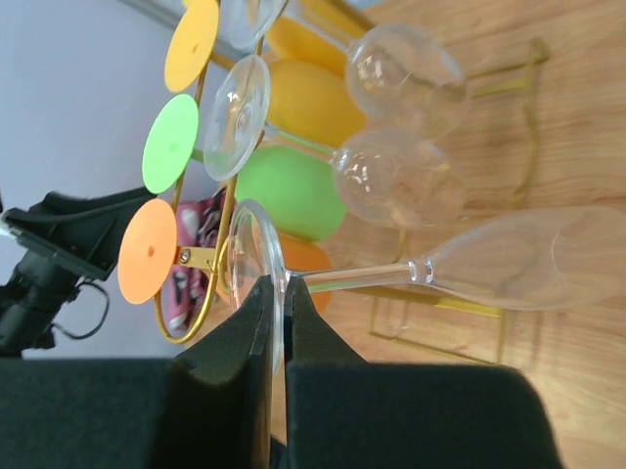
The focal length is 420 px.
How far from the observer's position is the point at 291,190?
0.360 meters

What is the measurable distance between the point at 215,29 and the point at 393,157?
152mm

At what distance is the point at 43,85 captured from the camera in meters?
0.723

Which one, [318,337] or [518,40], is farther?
[518,40]

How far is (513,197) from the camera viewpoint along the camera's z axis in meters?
0.459

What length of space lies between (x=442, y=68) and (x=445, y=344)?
308mm

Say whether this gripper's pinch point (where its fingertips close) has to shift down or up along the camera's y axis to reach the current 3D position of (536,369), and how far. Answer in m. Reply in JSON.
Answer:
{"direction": "down", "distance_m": 0.112}

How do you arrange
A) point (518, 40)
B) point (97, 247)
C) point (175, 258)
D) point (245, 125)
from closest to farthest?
point (245, 125) → point (175, 258) → point (97, 247) → point (518, 40)

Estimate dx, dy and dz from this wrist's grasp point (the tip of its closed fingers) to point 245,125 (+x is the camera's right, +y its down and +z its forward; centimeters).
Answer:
(-2.5, -7.6, 7.0)

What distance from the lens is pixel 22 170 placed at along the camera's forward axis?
27.98 inches

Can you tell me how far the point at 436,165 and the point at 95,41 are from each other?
0.763 metres

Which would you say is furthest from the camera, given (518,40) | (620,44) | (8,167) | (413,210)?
(8,167)

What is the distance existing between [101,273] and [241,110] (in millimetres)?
243

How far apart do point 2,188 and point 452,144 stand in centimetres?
72.0

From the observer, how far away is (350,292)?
23.35 inches

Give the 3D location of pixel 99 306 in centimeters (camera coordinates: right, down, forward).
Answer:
(-42.0, 14.1, 81.1)

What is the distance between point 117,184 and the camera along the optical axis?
823 mm

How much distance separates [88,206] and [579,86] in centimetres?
52.4

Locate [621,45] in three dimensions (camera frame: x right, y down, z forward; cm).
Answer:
(30.1, -18.5, 41.5)

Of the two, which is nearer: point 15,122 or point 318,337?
point 318,337

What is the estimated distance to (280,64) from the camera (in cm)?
34.4

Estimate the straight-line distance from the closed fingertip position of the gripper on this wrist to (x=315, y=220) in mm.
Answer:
231

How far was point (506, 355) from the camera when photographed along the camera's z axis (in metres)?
0.431

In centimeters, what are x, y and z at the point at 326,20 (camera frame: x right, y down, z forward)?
(1.1, -17.8, 34.6)

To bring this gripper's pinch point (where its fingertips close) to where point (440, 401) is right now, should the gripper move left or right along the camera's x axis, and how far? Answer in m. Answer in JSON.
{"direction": "right", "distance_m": 0.020}

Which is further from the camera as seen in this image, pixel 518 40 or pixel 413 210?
pixel 518 40

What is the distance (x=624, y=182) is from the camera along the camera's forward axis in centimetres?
39.0
